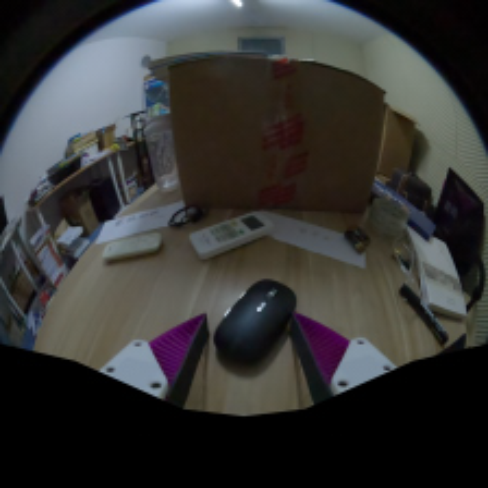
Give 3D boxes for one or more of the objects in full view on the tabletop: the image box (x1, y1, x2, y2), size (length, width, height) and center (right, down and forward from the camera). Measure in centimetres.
black computer mouse: [213, 279, 296, 364]; [9.4, 5.3, 3.1]; [1.3, 8.0, 18.1] cm

